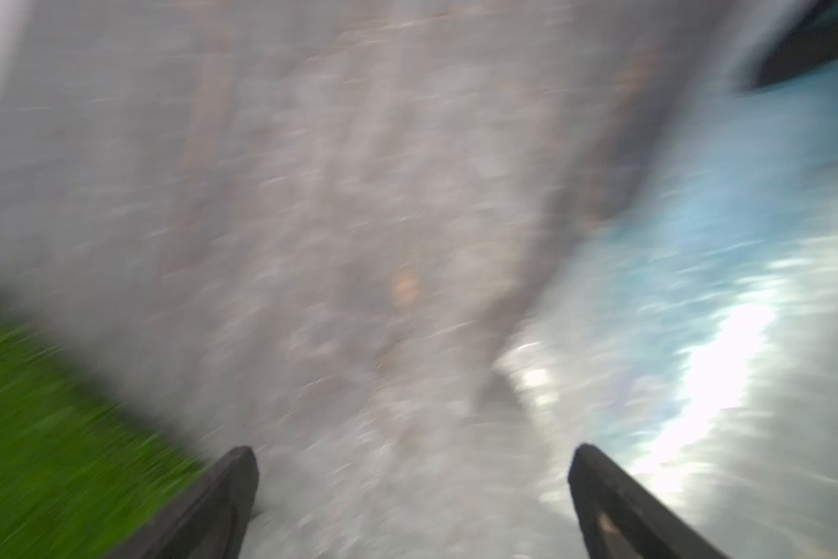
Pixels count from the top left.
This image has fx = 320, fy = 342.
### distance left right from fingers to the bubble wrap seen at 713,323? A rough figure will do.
From here, 17 centimetres right.

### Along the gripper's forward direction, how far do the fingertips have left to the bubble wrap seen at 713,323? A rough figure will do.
I'd say 8 centimetres.

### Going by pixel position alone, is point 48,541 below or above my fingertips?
In the image, point 48,541 is below the fingertips.

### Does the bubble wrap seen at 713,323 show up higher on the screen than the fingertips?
Yes.

